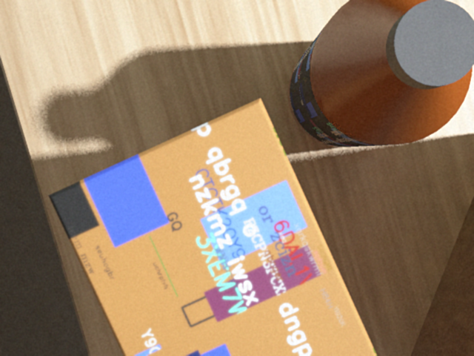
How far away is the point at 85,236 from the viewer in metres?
0.154

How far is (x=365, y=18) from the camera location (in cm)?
27.7

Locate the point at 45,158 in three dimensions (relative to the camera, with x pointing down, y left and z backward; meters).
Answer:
(-0.013, 0.124, -0.440)

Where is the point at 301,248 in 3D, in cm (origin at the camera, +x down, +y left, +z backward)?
(1.6, -1.5, -15.4)

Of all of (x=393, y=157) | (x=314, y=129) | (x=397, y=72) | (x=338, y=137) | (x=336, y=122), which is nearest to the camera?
(x=397, y=72)

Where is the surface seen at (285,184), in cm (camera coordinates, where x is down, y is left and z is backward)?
(0.1, -1.1, -15.4)

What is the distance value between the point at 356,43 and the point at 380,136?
0.044 meters

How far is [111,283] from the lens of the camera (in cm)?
15.4

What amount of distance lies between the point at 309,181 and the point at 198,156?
29.4 cm

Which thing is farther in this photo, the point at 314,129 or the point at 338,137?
the point at 314,129

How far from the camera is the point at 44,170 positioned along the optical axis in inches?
17.32

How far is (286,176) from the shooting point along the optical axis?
0.504ft

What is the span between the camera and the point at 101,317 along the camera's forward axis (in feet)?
1.456

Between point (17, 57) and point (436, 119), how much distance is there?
0.276 metres

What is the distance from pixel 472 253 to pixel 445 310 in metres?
0.039

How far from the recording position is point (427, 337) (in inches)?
16.94

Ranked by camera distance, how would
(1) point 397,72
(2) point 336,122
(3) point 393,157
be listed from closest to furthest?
(1) point 397,72
(2) point 336,122
(3) point 393,157

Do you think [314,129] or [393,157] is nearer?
[314,129]

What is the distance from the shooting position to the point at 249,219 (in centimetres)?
15.4

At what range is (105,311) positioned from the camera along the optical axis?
15.4 centimetres

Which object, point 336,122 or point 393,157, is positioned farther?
point 393,157

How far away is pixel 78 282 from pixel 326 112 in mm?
220

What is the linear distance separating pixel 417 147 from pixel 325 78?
17.1 cm
